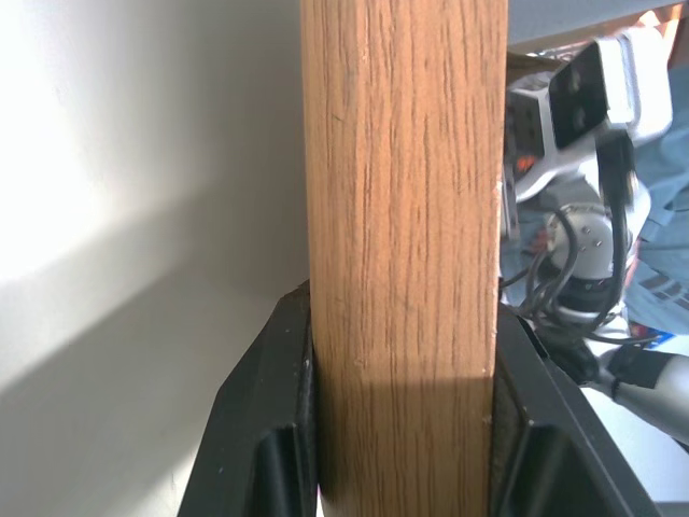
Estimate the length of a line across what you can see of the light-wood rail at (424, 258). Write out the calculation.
Actual size ~ 2.8 cm
Endpoints: (310, 258), (497, 258)
Size in pixels = 497 - 310 = 187 px
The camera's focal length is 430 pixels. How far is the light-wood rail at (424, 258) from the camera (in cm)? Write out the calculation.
Depth = focal length * actual size / size in pixels = 430 * 2.8 / 187 = 6.4 cm
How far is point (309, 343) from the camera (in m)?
0.071
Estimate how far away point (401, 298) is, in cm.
6.1
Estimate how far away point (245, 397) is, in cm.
6.1
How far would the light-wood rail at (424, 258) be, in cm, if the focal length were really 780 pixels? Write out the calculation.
Depth = focal length * actual size / size in pixels = 780 * 2.8 / 187 = 11.7 cm
